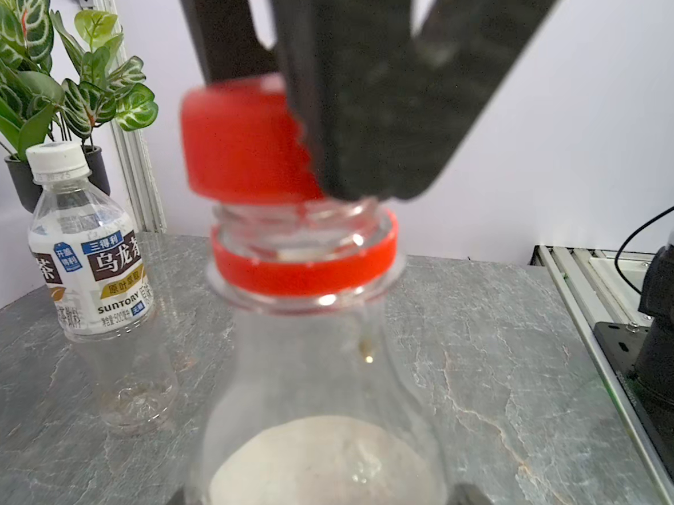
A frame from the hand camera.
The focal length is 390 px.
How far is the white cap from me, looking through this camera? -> 23.8 centimeters
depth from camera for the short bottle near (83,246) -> 24.9 centimeters
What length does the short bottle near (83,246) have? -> 21.7 centimeters
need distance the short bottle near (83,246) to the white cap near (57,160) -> 5.1 centimeters
